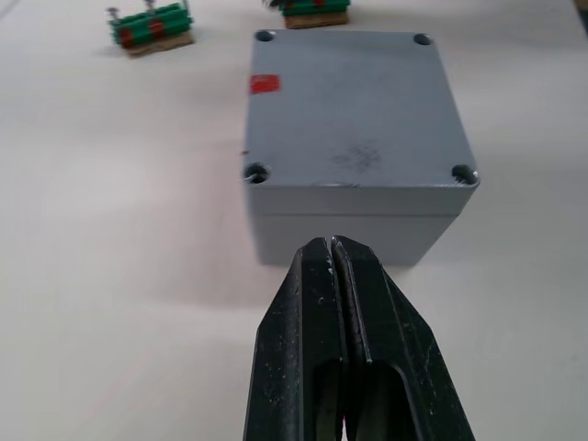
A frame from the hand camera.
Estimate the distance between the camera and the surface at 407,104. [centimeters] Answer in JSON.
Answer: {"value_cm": 12.6}
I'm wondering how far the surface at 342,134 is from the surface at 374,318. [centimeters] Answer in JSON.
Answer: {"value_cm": 7.0}
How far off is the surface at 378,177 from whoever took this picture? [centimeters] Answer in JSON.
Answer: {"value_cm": 10.8}
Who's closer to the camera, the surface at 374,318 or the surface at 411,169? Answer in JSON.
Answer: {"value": "surface at 374,318"}
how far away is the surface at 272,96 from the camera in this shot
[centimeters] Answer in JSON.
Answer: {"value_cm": 12.5}
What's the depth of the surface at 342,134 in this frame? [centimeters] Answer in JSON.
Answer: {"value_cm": 11.7}
